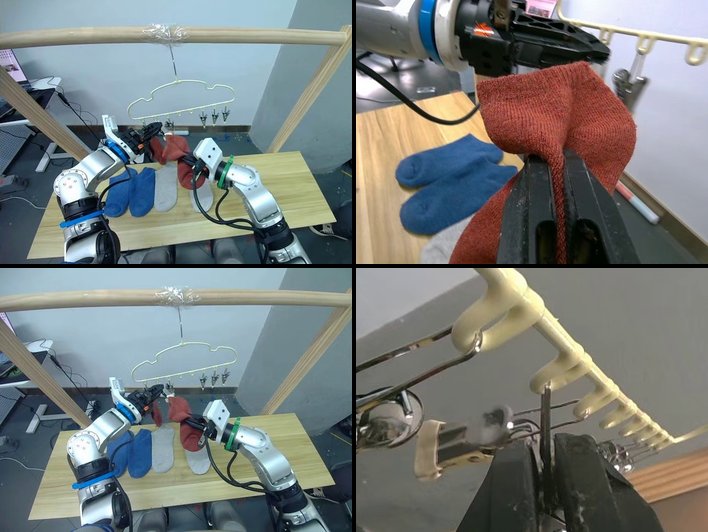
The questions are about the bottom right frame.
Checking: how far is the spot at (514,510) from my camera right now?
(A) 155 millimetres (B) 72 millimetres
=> B
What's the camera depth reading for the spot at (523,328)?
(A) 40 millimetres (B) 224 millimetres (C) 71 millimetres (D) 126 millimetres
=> D
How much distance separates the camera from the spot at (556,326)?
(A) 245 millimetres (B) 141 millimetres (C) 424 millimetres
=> B
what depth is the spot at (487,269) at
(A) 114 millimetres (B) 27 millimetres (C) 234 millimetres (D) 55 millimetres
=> A
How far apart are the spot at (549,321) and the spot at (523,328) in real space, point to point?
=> 14 millimetres
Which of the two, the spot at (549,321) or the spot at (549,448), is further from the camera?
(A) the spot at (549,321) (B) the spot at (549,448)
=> A
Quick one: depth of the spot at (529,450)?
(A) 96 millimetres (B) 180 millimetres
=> A
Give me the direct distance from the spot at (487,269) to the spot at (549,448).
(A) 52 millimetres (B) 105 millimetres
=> A
